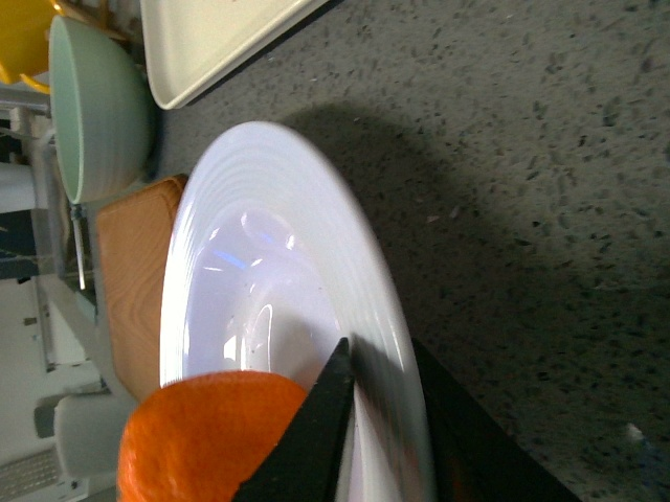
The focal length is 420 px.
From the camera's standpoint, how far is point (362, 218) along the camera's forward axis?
0.09 metres

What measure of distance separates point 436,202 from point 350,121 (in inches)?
1.91

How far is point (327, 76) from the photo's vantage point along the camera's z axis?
15.8 centimetres

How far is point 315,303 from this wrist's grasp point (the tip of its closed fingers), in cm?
5.9

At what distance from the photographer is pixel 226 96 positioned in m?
0.23

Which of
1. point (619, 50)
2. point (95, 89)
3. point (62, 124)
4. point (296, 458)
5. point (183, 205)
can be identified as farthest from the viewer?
point (62, 124)

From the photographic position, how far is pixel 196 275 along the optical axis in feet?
0.68

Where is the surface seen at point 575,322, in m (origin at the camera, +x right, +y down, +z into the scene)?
(0.056, 0.016, 0.096)

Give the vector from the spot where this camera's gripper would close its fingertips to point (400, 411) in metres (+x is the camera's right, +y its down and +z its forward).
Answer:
(0.005, 0.008, -0.020)

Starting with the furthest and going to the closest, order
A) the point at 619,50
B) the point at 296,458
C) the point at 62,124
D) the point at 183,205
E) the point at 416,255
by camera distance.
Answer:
the point at 62,124 → the point at 183,205 → the point at 416,255 → the point at 619,50 → the point at 296,458

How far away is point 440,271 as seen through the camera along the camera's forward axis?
0.13 metres

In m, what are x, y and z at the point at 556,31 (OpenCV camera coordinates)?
(0.050, -0.050, 0.093)

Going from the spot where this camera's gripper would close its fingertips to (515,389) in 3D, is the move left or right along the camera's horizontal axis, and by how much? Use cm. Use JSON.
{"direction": "right", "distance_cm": 4.0}

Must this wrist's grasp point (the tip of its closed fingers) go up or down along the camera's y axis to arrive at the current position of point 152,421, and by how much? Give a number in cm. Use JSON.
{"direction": "down", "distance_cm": 3.0}

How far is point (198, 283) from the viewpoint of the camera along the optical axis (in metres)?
0.21

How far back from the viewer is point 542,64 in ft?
0.31

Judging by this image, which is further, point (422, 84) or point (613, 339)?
point (422, 84)

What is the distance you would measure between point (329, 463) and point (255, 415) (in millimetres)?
78

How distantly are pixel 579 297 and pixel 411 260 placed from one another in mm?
51

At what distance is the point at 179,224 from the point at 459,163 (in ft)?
0.48

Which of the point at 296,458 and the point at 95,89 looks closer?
the point at 296,458

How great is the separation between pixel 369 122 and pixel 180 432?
0.382 feet

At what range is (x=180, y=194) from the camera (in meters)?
0.27

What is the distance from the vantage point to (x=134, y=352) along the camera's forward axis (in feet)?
1.35

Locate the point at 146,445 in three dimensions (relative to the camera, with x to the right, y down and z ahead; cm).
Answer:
(-5.7, 5.7, 12.5)

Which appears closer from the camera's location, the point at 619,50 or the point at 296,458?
the point at 296,458

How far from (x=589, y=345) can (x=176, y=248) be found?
0.19 metres
